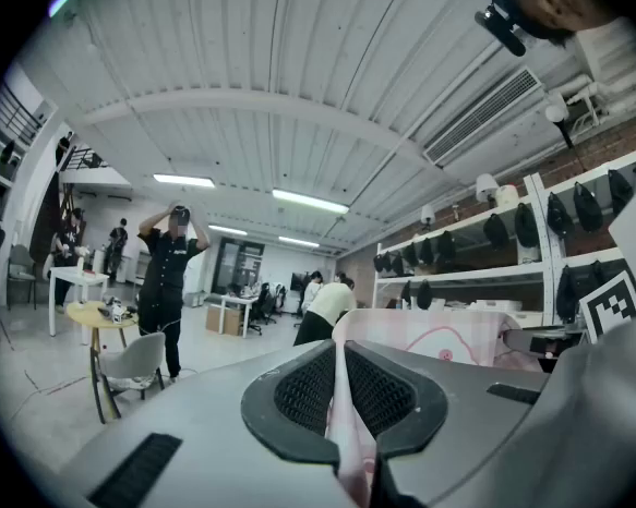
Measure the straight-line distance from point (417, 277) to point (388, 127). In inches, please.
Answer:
62.8
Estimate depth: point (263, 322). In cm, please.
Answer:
427.2
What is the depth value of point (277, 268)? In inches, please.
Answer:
207.7
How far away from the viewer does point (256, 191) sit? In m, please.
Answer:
3.103
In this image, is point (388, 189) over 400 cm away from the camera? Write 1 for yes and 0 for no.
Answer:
0
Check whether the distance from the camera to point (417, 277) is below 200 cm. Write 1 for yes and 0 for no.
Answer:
1
